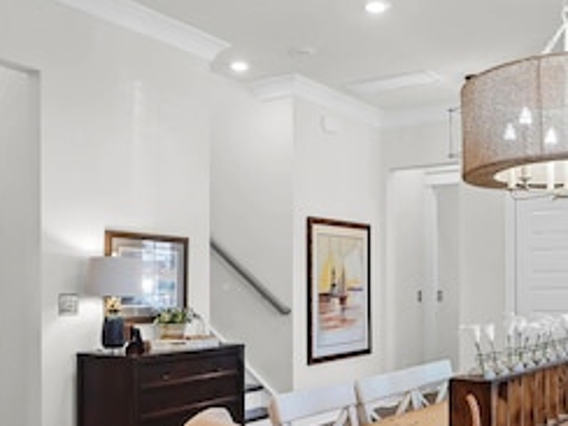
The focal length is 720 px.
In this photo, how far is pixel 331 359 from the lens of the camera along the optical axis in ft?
21.3

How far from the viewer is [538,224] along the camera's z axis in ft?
18.1

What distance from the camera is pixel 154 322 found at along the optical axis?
473 centimetres

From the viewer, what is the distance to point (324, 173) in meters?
6.55

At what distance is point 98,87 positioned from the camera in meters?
4.68

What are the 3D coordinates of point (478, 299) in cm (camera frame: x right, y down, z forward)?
(169, 75, 602)

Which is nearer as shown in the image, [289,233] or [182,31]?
[182,31]

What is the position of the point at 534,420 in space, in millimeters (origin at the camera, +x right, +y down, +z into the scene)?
(885, 732, 2392)

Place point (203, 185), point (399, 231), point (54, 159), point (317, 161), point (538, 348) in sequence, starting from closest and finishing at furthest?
point (538, 348)
point (54, 159)
point (203, 185)
point (317, 161)
point (399, 231)

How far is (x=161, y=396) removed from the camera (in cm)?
426

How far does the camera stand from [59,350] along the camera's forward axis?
4335 mm

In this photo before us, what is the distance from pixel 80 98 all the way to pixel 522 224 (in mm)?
3375

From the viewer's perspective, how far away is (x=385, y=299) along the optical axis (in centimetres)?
713

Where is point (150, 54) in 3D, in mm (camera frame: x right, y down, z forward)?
(-850, -1014, 4997)

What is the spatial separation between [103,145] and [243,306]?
231 cm

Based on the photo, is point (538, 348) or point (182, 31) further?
point (182, 31)

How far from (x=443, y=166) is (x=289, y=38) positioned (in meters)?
2.32

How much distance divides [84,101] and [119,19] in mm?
599

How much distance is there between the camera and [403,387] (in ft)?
9.89

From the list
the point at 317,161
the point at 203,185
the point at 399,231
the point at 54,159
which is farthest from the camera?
the point at 399,231

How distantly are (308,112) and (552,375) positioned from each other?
422 cm

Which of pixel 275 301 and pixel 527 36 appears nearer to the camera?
pixel 527 36

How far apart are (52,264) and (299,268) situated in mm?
2378
